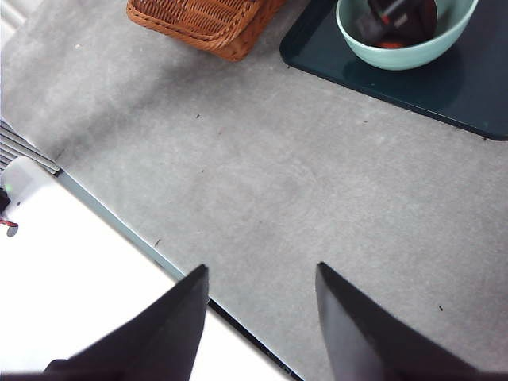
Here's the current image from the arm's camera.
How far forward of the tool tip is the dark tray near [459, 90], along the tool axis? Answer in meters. The dark tray near [459, 90] is 0.233 m ahead.
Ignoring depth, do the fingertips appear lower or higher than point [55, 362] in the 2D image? In the 2D image, the fingertips appear higher than point [55, 362].
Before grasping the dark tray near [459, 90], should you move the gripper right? yes
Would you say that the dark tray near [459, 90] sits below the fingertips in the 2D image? No.
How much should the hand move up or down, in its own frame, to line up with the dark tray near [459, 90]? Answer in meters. You'd move 0.037 m up.
